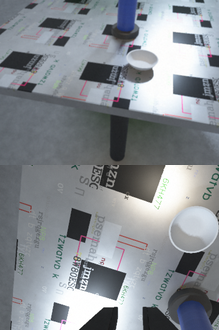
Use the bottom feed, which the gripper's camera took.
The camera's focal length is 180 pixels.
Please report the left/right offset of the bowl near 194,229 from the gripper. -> 107 millimeters right
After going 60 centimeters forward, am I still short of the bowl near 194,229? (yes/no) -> no
